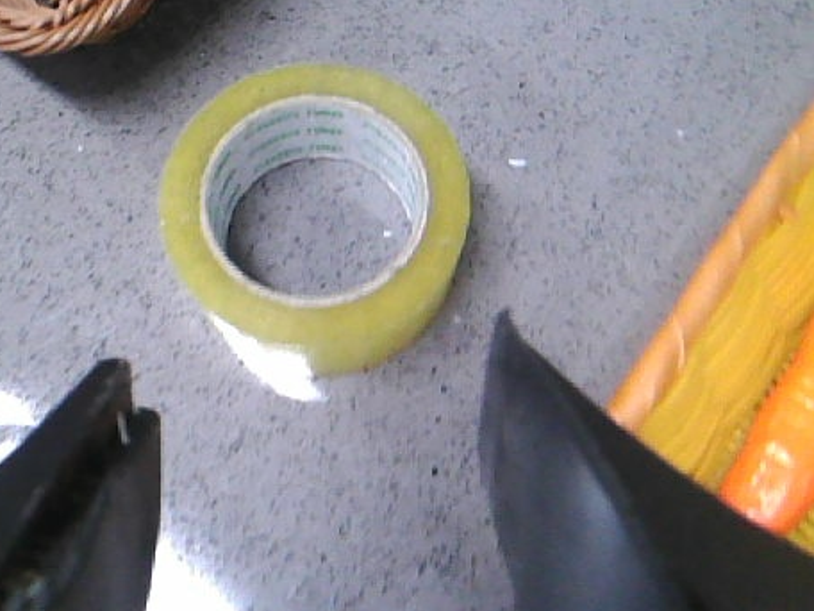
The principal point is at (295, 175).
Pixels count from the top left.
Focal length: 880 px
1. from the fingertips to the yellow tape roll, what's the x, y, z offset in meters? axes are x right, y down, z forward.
(-0.006, -0.055, 0.219)
